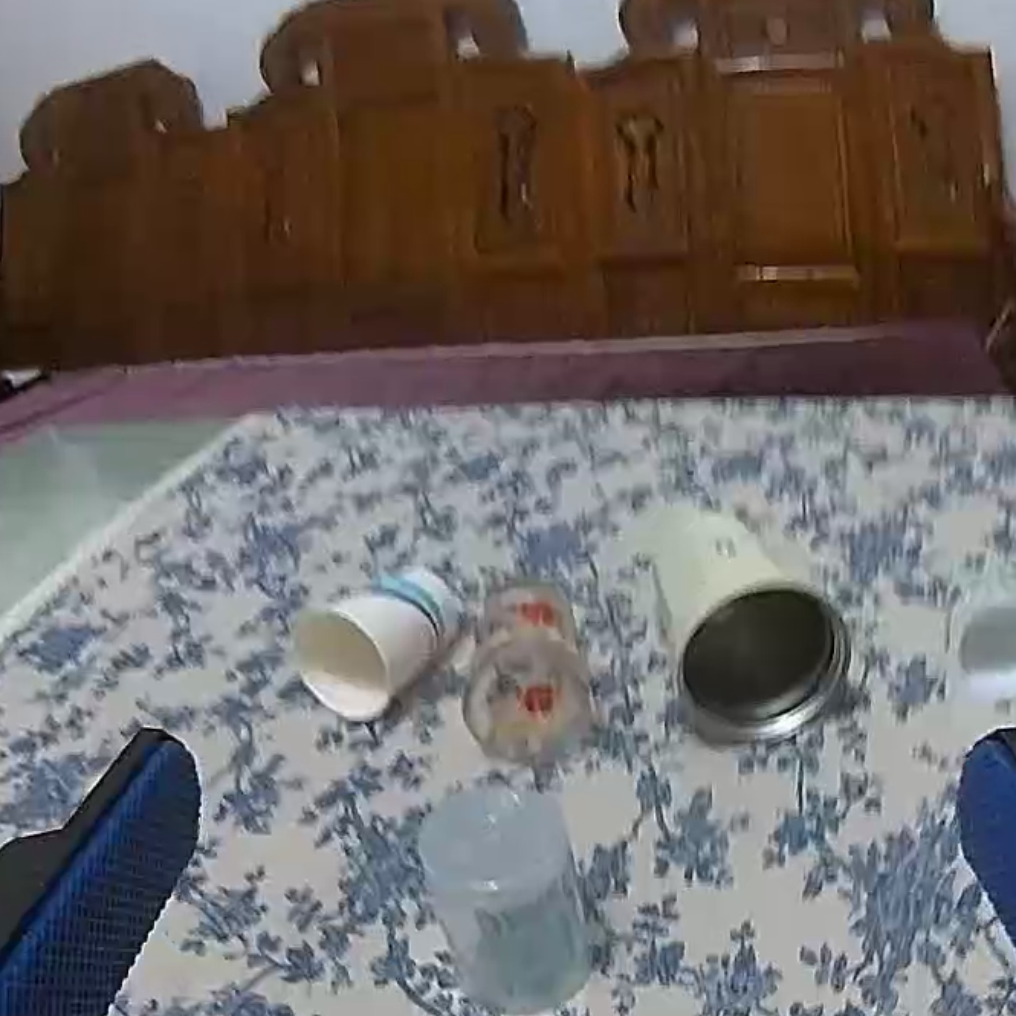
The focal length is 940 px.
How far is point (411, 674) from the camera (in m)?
0.523
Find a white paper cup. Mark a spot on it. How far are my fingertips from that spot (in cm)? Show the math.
Where the fingertips would meet: at (586, 739), depth ≈ 12.9 cm
White paper cup: at (376, 639), depth ≈ 49.9 cm
Ahead = object depth - fingertip depth = 49.9 - 12.9 = 37.0 cm
Right of the fingertips ≈ -11.1 cm
Down from the fingertips ≈ 5.0 cm
Straight-line distance = √(ahead² + right² + down²) = √(37.0² + (-11.1)² + 5.0²) = 39.0 cm
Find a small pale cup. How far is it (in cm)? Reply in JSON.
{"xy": [1001, 634], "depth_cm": 46.3}
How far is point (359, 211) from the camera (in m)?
1.659
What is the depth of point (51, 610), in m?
0.669
